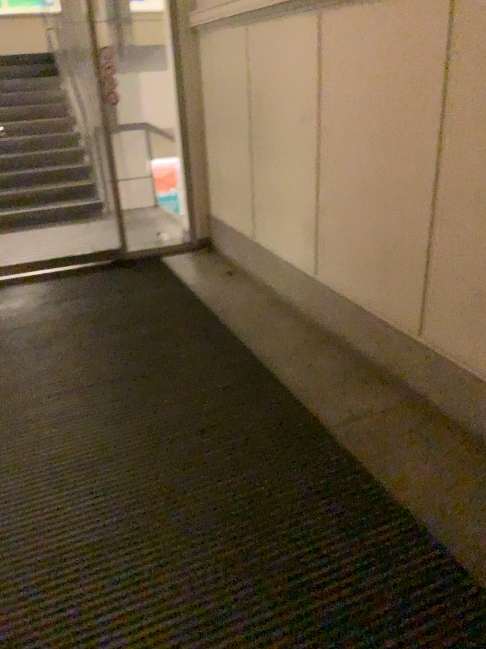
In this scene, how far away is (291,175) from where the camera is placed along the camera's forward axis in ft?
10.6

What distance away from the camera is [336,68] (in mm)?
2561

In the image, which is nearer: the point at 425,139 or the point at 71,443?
the point at 425,139

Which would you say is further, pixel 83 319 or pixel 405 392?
pixel 83 319

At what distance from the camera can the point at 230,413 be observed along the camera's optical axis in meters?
2.53

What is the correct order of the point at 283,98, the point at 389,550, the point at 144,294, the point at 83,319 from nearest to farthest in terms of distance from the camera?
the point at 389,550
the point at 283,98
the point at 83,319
the point at 144,294

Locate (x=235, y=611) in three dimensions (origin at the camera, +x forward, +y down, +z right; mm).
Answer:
(1584, 855, -19)

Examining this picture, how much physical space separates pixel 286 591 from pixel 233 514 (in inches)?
14.0

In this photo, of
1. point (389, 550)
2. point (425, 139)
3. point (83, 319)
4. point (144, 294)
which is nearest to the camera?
point (389, 550)

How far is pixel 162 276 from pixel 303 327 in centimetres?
145

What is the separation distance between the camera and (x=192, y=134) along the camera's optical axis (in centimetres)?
466

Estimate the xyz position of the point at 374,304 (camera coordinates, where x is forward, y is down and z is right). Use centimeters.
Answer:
(267, -6, 65)

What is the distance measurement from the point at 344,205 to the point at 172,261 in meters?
2.13

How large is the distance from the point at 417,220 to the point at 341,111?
2.37ft

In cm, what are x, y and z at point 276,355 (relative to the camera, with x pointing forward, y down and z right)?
(300, 21, 19)

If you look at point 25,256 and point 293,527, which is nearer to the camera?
point 293,527

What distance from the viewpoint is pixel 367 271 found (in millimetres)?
2678

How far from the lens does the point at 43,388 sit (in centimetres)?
281

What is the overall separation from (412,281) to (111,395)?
153cm

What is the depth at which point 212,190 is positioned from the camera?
4.59 m

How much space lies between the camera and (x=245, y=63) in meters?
3.48

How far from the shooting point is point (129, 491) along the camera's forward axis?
2.07 m

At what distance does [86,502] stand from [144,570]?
413mm
